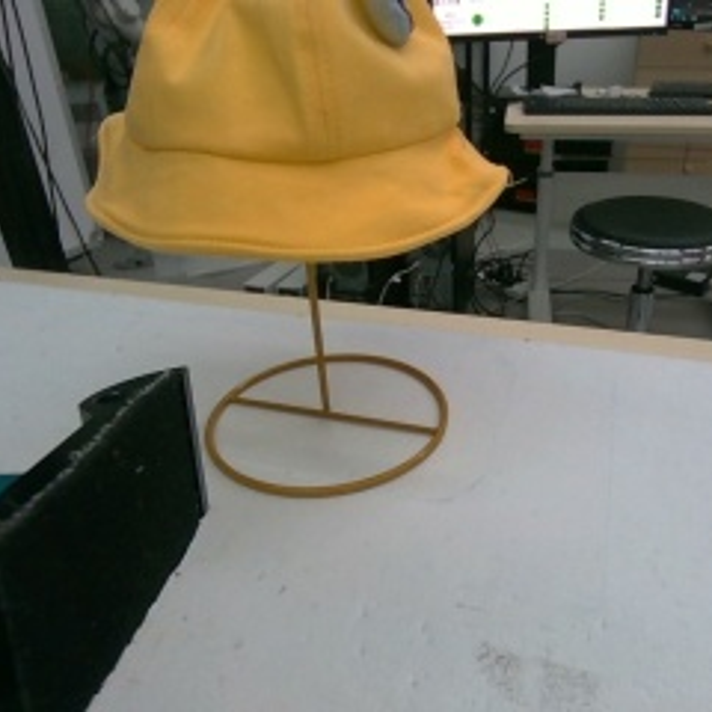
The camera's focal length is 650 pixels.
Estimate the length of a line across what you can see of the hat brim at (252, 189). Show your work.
Physical size ≈ 18.9 cm
Endpoints: (96, 184), (494, 198)
Size in the image = sqrt((494 - 96)^2 + (198 - 184)^2) = 398 px
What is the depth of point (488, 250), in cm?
249.8
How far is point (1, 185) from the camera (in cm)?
124.2
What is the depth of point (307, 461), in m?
0.390
